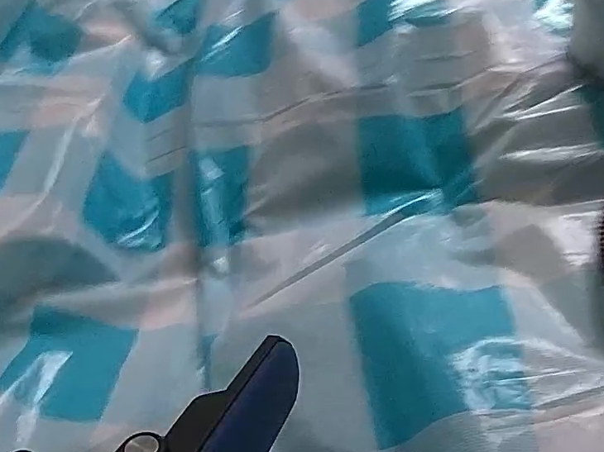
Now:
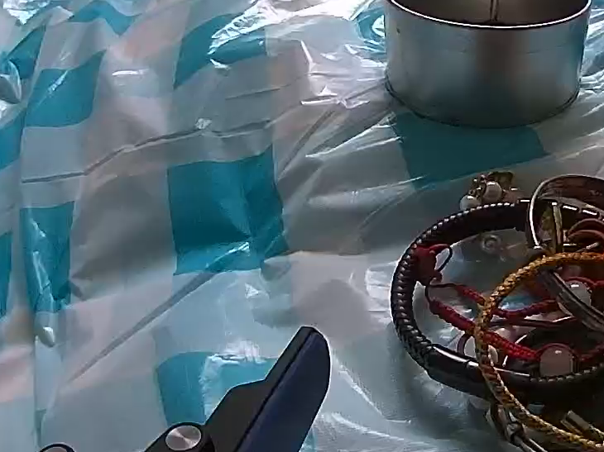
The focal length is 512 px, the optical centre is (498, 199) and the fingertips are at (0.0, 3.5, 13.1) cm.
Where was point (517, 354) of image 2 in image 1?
out of view
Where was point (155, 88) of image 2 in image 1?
[335, 46]
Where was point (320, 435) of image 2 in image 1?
[525, 357]
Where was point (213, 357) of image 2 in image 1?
[415, 286]
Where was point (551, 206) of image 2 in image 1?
out of view
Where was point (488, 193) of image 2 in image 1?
out of view
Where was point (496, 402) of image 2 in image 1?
out of view
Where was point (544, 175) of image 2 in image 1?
out of view
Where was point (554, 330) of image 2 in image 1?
out of view
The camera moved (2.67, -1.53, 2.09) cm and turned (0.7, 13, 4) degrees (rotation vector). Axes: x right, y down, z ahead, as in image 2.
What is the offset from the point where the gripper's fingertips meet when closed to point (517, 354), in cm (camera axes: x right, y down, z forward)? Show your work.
Same point in image 1: out of view, so can't triangulate
Depth by eye ≈ 14.1 cm
Right of the camera = (x - centre x) * depth / focal length = (517 - 498) * 14.1 / 512 = 0.5 cm
Down from the camera = (y - centre y) * depth / focal length = (354 - 199) * 14.1 / 512 = 4.3 cm
From the fingertips = (right, down, depth) - fingertips = (0.5, 4.3, 14.1) - (0.0, 3.5, 13.1) = (0.5, 0.8, 1.0) cm
If I closed now, would that point be between the fingertips? maybe
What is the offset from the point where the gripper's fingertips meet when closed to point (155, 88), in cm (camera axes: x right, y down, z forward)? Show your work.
Same point in image 1: (335, 46)
Lens distortion: too large to triangulate
Depth by eye ≈ 22.2 cm
Right of the camera ≈ -18.2 cm
Down from the camera ≈ -5.9 cm
From the fingertips = (right, down, depth) - fingertips = (-18.2, -5.9, 22.2) - (0.0, 3.5, 13.1) = (-18.2, -9.4, 9.1) cm
If I closed now, would that point be between the fingertips? no
